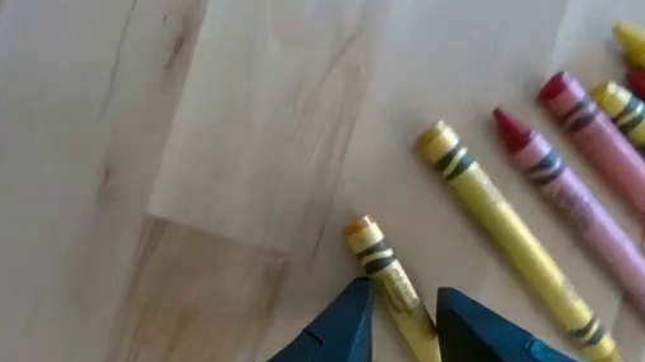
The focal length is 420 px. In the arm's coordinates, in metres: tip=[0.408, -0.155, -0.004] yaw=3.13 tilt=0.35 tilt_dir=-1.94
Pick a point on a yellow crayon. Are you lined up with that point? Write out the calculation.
Yellow crayon: pixel (392, 284)
Spot straight below the gripper: (411, 299)
Gap right in the image ≈ -0.005 m
Gap up in the image ≈ 0.004 m
Image right, in the arm's axes = (cos(yaw), sin(yaw)) = (cos(3.13), sin(3.13)) = (-1.000, 0.012)
Image up, in the arm's axes = (-sin(yaw), cos(yaw)) = (-0.012, -1.000)
Move = gap right · image right + gap up · image up = -0.005 · (-1.000, 0.012) + 0.004 · (-0.012, -1.000) = (0.005, -0.004) m
New position = tip + move = (0.408, -0.155) + (0.005, -0.004) = (0.413, -0.159) m
Length of the move = √(0.005² + (-0.004)²) = 0.006 m
Lined up (within 0.02 m)? 0.006 < 0.02, so yes
